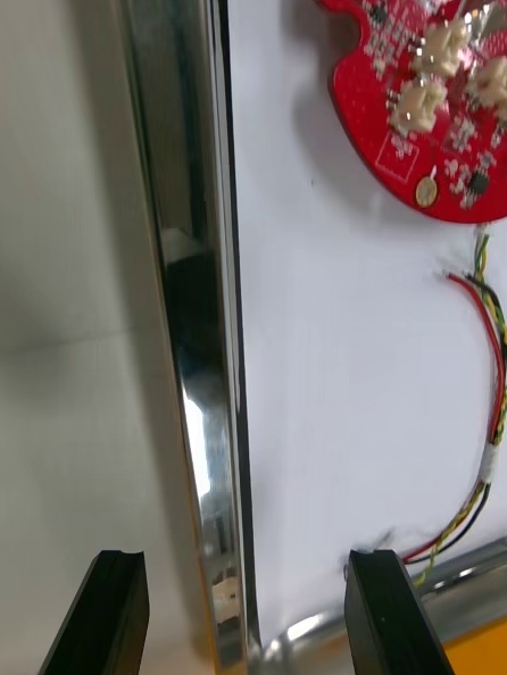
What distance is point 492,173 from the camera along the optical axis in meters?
0.106

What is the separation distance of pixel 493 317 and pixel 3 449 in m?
0.165

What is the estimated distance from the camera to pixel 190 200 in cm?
10.0

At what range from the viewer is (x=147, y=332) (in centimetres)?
11.7

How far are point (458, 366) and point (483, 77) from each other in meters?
0.107

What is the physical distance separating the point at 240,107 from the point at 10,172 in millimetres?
50

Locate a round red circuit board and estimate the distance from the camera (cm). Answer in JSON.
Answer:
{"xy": [439, 109], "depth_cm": 9.4}

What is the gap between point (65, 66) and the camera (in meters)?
0.084

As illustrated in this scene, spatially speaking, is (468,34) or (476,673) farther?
(476,673)

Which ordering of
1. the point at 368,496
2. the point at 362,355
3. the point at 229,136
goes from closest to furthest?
the point at 229,136
the point at 362,355
the point at 368,496

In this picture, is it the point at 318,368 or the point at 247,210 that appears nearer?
the point at 247,210

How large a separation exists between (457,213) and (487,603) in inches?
9.10

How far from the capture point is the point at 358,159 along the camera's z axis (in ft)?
0.379

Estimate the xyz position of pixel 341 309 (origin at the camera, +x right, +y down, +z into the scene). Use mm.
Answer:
(27, -8, 138)

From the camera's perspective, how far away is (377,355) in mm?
154

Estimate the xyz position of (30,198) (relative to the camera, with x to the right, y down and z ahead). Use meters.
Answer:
(-0.046, -0.029, 0.092)

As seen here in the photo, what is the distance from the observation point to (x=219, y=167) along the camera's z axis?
100 mm

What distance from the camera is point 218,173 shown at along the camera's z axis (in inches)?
3.93
